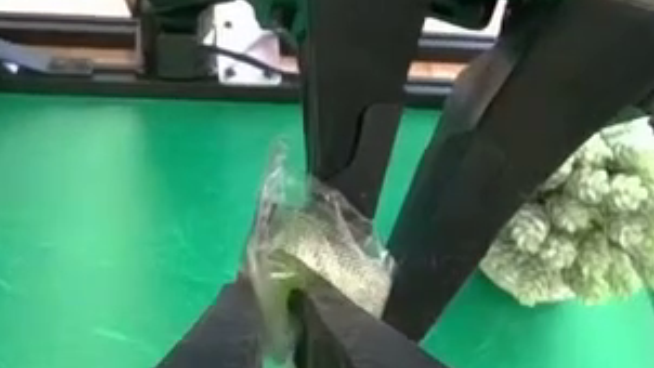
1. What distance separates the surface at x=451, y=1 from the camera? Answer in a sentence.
From the lens, the surface at x=451, y=1 is about 14.8 cm away.
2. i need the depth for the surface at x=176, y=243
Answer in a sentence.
Looking through the camera, the surface at x=176, y=243 is about 48.7 cm away.
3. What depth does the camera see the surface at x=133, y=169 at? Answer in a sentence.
From the lens, the surface at x=133, y=169 is about 51.5 cm away.
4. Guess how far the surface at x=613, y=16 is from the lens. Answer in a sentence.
Looking through the camera, the surface at x=613, y=16 is about 10.6 cm away.
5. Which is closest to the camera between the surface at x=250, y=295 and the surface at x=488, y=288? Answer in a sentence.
Of the surface at x=250, y=295 and the surface at x=488, y=288, the one in front from the camera's view is the surface at x=250, y=295.
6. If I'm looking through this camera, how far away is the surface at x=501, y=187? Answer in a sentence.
The surface at x=501, y=187 has a depth from the camera of 11.7 cm.
